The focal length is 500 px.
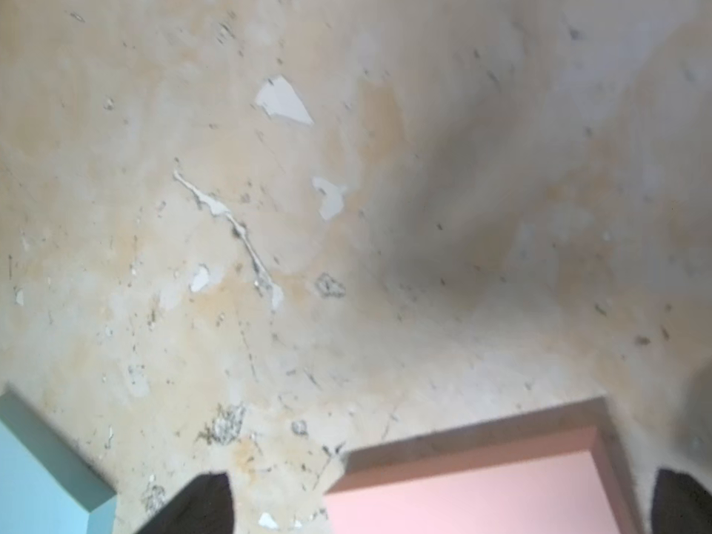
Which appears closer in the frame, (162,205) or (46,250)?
(162,205)

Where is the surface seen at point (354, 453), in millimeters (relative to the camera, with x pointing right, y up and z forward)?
(1, -49, 147)

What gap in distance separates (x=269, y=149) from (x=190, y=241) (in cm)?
4.4

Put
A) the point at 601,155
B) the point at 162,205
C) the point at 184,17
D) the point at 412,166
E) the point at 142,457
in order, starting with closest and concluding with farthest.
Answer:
1. the point at 601,155
2. the point at 412,166
3. the point at 184,17
4. the point at 162,205
5. the point at 142,457

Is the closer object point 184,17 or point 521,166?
point 521,166

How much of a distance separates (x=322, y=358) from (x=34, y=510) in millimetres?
161

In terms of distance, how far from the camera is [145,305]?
0.614 feet

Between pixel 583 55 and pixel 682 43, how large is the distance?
0.018m

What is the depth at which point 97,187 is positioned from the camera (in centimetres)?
19.1

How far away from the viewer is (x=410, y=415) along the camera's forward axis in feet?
0.441

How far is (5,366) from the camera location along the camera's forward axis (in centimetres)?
24.9

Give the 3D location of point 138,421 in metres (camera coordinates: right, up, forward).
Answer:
(-0.077, -0.051, 0.201)

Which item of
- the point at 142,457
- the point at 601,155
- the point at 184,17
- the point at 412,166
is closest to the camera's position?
the point at 601,155

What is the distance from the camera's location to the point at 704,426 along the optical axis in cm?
9.5

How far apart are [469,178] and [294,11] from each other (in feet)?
0.210

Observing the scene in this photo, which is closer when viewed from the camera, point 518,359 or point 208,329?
point 518,359

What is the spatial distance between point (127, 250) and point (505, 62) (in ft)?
0.473

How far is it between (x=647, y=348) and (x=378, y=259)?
0.215 feet

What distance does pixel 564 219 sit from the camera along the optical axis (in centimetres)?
10.2

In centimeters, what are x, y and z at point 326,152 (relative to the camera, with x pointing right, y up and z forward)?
(-0.7, 2.9, 13.3)

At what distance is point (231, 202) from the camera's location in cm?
15.6

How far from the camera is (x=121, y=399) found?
20.5cm

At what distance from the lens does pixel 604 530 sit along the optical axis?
0.105m
